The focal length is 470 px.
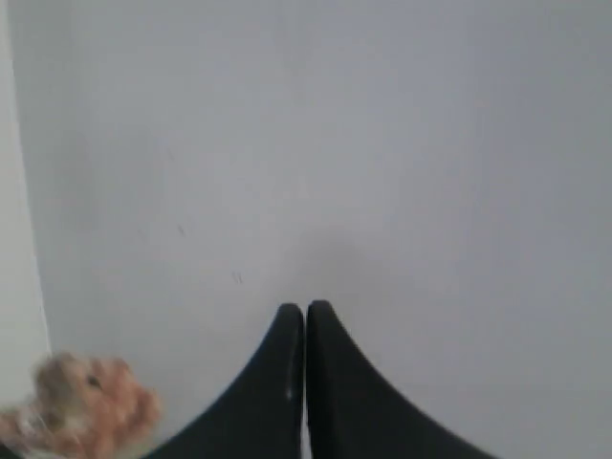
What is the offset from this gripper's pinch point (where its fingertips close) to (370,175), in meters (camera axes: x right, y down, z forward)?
(0.076, -0.071, 0.419)

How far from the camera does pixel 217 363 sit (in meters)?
0.659

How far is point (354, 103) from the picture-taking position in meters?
0.526

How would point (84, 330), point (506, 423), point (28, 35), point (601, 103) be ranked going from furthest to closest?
point (84, 330)
point (28, 35)
point (506, 423)
point (601, 103)

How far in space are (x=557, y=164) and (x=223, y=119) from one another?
0.373m

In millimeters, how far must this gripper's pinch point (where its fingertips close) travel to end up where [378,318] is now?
481

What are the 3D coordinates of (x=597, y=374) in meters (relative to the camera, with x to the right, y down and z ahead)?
(0.308, 0.174, 0.500)

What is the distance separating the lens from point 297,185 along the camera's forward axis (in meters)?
0.567

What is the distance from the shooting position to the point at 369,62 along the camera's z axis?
1.676 feet

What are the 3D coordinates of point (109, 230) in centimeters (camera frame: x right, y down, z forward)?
(-27.0, 3.0, 65.8)

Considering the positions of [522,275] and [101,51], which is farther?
[101,51]

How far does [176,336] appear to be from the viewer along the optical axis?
66.6 centimetres

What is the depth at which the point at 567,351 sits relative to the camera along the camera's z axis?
509 mm

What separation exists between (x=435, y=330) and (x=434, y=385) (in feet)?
0.236

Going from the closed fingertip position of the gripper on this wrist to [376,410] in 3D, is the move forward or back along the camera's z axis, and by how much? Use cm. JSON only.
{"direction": "back", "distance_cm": 4.8}

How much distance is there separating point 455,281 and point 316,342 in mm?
479

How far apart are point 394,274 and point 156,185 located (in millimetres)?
327

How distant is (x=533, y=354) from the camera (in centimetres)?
52.6

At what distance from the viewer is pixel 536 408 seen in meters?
0.534

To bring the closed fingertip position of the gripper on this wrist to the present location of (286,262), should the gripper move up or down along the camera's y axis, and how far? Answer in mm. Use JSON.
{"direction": "down", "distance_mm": 35}

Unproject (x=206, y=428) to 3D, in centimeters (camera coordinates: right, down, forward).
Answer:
(-1.4, 3.0, 6.6)

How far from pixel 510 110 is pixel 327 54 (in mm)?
200

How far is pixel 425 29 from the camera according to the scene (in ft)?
1.597

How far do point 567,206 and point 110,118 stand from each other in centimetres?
55.3

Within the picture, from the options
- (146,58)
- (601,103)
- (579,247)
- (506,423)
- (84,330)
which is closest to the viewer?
(601,103)

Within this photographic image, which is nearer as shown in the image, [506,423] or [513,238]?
[513,238]

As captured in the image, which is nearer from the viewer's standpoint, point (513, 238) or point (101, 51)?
point (513, 238)
